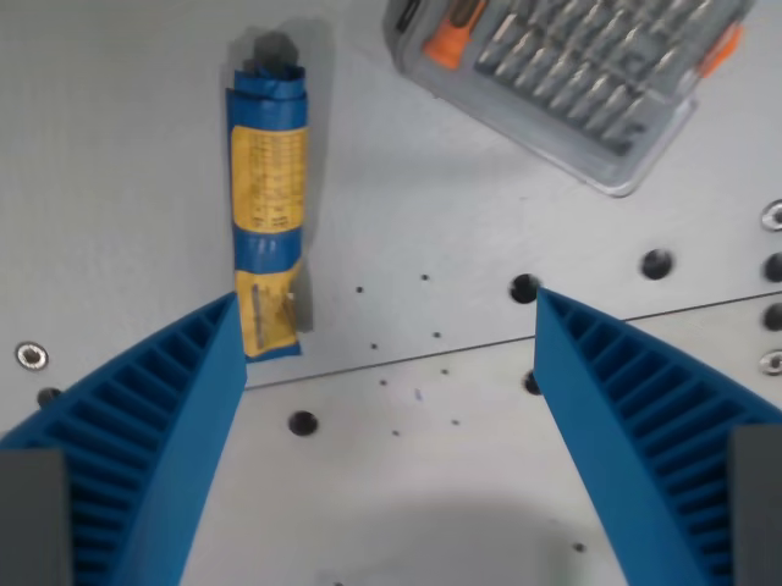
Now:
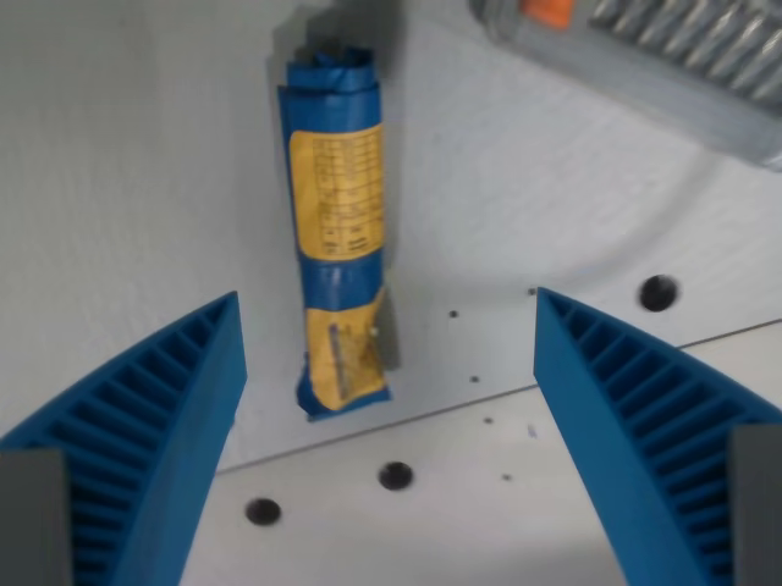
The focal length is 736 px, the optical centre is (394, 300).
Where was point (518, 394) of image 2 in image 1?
[409, 363]
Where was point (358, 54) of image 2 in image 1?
[291, 70]
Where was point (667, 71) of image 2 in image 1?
[535, 110]
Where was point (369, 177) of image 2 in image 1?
[292, 168]
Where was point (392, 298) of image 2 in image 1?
[310, 271]
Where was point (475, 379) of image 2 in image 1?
[374, 346]
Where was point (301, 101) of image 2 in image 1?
[242, 103]
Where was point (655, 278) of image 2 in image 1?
[525, 277]
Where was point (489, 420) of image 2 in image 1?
[384, 382]
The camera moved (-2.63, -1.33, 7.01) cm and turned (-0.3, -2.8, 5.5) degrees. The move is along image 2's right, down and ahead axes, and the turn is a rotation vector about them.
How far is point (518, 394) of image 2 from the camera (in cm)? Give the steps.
Match in image 1: (409, 363)
Lens distortion: small
Corrected for the turn = (409, 363) rotated by (0.3, 2.8, -5.5) degrees = (451, 356)
Disparity in x = 451 − 518 = -67 px
Pixels from centre = 451 − 394 = 57 px
Depth = (focal length × move right − pixels from centre × move ahead) ÷ disparity = (736 × (-2.63) − 57 × 7.01) ÷ (-67) = (-1935.68 − 399.57) ÷ (-67) = -2335.25 ÷ (-67) = 34.9 cm
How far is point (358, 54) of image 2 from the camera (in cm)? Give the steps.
Match in image 1: (291, 70)
Lens distortion: small
Corrected for the turn = (291, 70) rotated by (0.3, 2.8, -5.5) degrees = (306, 76)
Disparity in x = 306 − 358 = -52 px
Pixels from centre = 306 − 394 = -88 px
Depth = (focal length × move right − pixels from centre × move ahead) ÷ disparity = (736 × (-2.63) − (-88) × 7.01) ÷ (-52) = (-1935.68 − (-616.88)) ÷ (-52) = -1318.8 ÷ (-52) = 25.4 cm
